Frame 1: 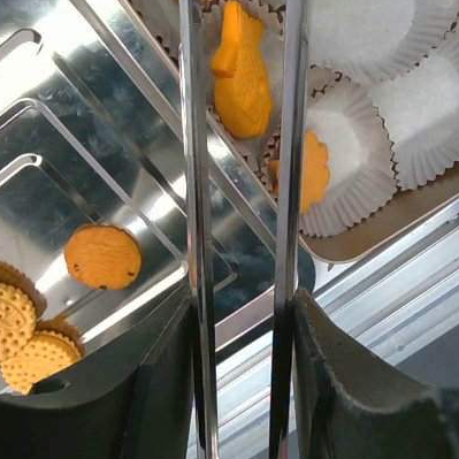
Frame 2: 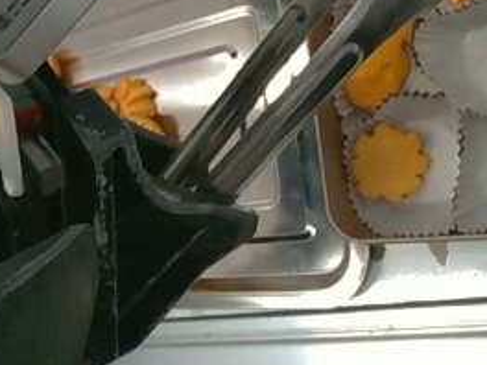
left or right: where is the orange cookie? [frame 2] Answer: Right.
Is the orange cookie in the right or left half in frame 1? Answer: Left.
